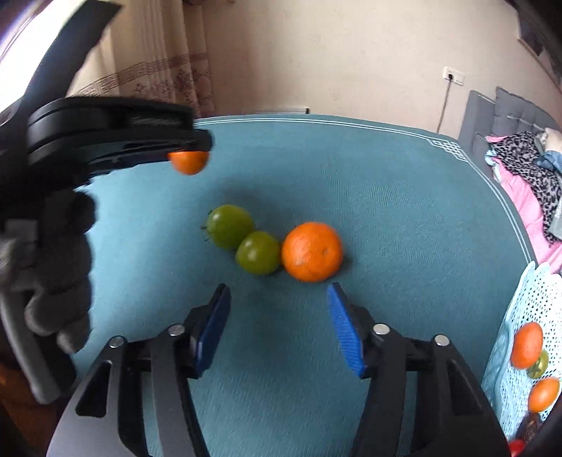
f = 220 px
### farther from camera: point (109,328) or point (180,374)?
point (109,328)

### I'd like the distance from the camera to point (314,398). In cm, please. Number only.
10.1

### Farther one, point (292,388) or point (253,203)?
point (253,203)

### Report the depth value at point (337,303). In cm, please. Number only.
10.5

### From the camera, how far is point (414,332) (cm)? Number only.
12.0

